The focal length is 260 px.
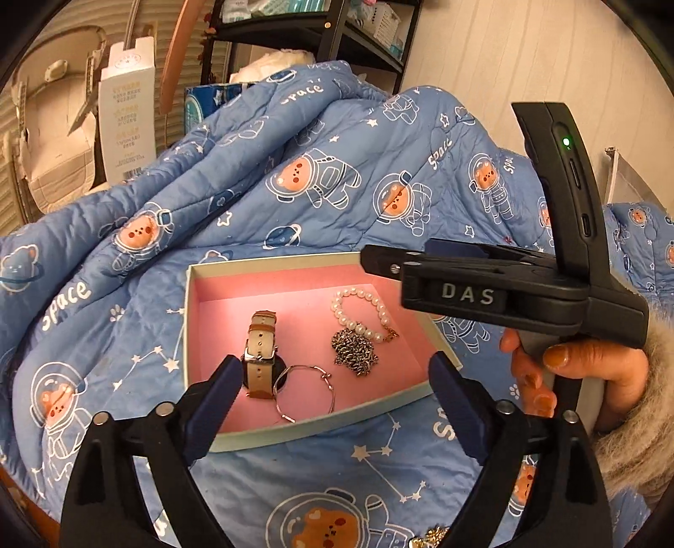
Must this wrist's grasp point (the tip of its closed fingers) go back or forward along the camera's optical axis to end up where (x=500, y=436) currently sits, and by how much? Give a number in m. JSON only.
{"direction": "back", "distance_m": 0.077}

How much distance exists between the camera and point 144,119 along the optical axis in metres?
0.305

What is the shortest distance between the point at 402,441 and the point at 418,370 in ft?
0.246

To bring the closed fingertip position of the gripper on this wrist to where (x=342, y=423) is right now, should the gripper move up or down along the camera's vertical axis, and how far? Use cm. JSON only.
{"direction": "down", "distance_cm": 6.4}

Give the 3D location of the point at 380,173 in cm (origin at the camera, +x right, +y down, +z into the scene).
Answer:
(5.9, -14.9, 32.2)

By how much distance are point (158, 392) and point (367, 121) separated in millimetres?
374

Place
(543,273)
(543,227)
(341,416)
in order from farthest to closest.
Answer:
(543,227)
(341,416)
(543,273)

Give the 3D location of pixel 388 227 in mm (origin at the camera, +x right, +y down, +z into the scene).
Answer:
(73, -80, 353)

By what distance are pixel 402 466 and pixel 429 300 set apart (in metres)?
0.153

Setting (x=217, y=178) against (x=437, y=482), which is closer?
(x=437, y=482)

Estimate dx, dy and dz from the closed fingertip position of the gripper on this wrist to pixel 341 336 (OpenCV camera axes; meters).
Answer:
(0.005, 0.014, 0.106)

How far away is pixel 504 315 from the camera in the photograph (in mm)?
71

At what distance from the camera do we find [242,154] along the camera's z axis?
0.875 feet

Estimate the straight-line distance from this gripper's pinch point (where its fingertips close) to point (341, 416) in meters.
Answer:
0.051

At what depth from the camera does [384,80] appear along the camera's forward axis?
3.281 ft

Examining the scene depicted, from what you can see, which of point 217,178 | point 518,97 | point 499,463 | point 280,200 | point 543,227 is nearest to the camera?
point 499,463

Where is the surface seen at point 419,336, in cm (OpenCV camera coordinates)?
(7.8, 4.9, 22.9)

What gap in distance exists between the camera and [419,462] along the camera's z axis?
0.161 m

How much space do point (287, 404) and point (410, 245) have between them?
27.7 cm

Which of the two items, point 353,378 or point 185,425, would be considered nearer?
point 185,425

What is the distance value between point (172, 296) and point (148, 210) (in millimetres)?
101

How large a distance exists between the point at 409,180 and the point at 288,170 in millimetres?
172

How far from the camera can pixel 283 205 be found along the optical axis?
0.300m

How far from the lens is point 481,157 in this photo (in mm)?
357

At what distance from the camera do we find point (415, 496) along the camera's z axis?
0.139 m

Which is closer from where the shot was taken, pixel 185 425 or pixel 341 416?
pixel 185 425

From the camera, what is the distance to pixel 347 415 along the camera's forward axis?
15.0cm
